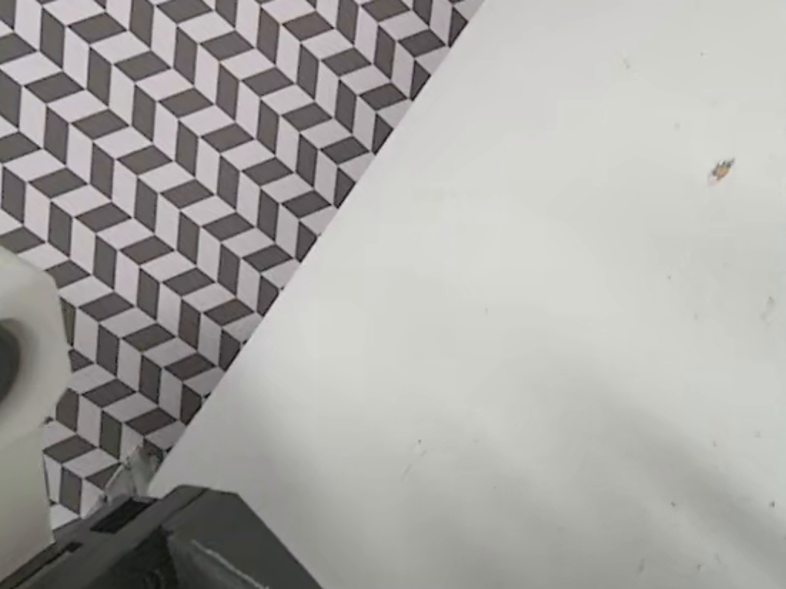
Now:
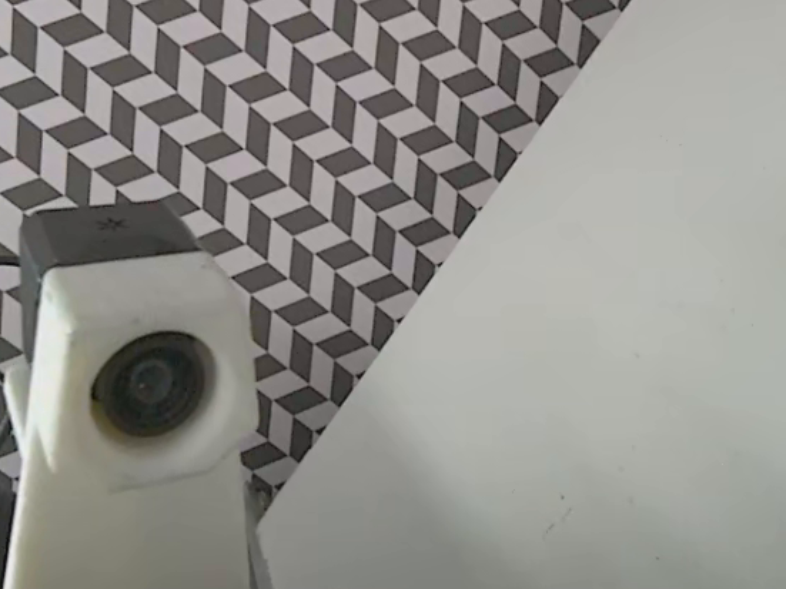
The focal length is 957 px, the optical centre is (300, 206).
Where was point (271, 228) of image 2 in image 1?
[158, 203]
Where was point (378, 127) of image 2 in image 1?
[261, 105]
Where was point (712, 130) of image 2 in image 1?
[553, 109]
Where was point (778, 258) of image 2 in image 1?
[599, 222]
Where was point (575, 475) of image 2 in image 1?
[427, 418]
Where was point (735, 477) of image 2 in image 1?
[555, 411]
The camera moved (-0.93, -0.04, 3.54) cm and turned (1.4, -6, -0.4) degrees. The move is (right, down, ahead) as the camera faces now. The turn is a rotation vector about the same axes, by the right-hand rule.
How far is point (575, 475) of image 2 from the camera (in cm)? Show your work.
Match in image 1: (427, 418)
Lens distortion: small, but non-square pixels can throw off triangulation
Estimated depth ~ 39.4 cm
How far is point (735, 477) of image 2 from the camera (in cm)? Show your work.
Match in image 1: (555, 411)
Lens distortion: small, but non-square pixels can throw off triangulation
Estimated depth ~ 33.1 cm
